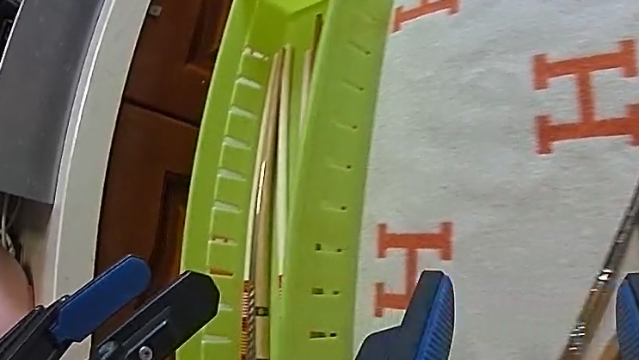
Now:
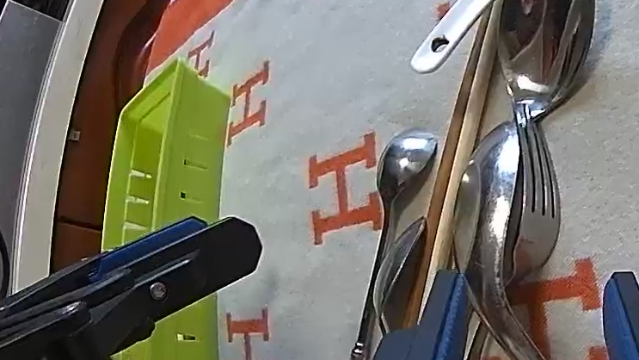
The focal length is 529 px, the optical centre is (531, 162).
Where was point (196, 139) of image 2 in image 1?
[360, 17]
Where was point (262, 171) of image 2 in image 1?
[455, 65]
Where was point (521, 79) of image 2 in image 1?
out of view
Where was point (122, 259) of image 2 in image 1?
moved
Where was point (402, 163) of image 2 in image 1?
out of view
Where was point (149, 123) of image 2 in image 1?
out of view
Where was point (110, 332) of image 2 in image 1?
on the gripper
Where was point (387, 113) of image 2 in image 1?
out of view
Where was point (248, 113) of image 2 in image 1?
out of view
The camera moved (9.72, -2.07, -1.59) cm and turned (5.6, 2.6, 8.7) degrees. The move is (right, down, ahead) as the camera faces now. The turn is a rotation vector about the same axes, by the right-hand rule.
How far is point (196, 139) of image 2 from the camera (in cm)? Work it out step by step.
Same point in image 1: (360, 17)
Lens distortion: too large to triangulate
Depth ~ 27.9 cm
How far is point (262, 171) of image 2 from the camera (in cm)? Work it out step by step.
Same point in image 1: (455, 65)
Lens distortion: too large to triangulate
Depth ~ 26.9 cm
